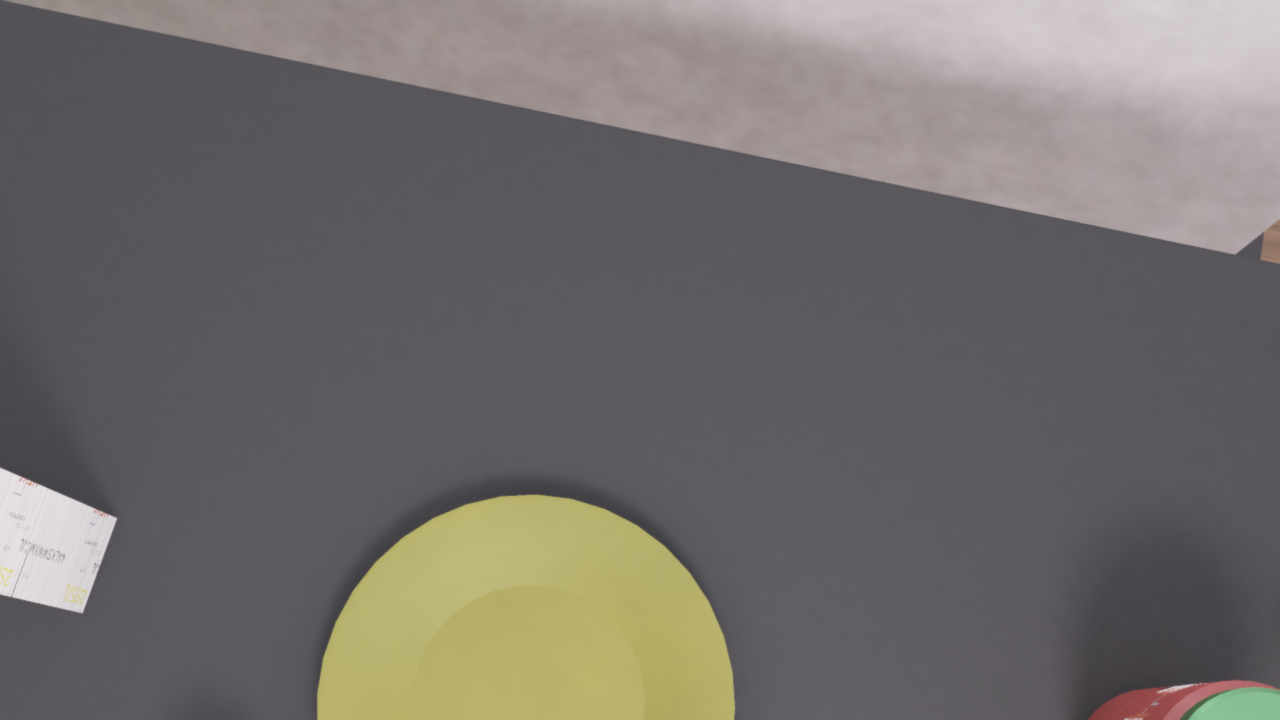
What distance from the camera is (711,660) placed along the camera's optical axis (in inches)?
29.47

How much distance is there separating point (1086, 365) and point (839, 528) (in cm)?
15.8

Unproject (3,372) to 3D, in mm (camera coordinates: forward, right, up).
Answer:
(799, -331, -7)

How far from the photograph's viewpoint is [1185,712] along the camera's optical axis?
0.639 metres

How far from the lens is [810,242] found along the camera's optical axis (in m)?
0.819

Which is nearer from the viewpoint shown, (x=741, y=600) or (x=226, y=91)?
(x=741, y=600)

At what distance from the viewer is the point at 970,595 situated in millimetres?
774

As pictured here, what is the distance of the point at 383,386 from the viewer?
2.619 ft

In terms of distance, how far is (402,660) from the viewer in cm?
75.8

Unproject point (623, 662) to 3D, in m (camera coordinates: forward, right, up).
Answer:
(0.761, -0.008, -0.150)

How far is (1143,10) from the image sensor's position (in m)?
1.017

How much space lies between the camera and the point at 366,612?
0.754m

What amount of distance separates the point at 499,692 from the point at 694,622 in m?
0.102

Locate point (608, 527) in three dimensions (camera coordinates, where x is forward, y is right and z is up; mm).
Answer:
(763, -16, -83)

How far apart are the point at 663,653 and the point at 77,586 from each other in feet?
0.950

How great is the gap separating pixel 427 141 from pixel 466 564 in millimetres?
232

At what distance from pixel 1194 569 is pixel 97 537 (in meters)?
0.551

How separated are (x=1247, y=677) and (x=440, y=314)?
0.449 m

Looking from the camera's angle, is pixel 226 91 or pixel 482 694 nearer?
pixel 482 694

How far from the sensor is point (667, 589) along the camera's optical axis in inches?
29.86

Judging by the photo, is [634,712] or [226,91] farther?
[226,91]
